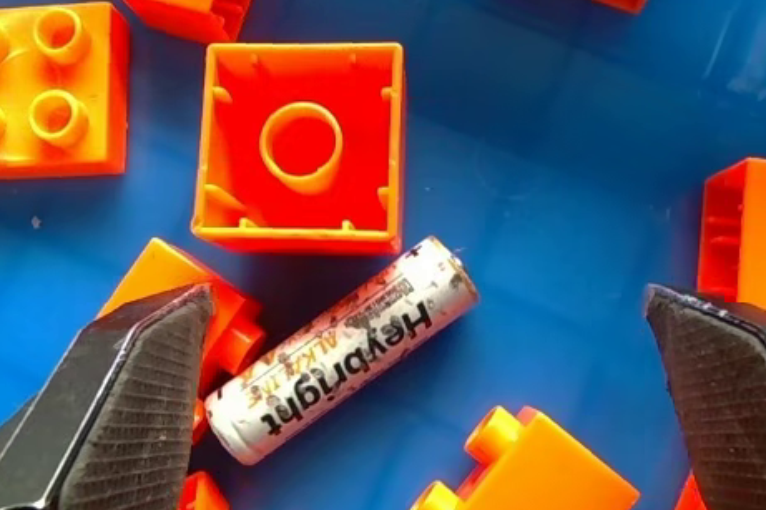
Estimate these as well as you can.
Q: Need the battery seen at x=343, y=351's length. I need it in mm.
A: 51
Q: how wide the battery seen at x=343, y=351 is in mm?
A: 14
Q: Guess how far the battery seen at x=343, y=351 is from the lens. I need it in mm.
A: 112
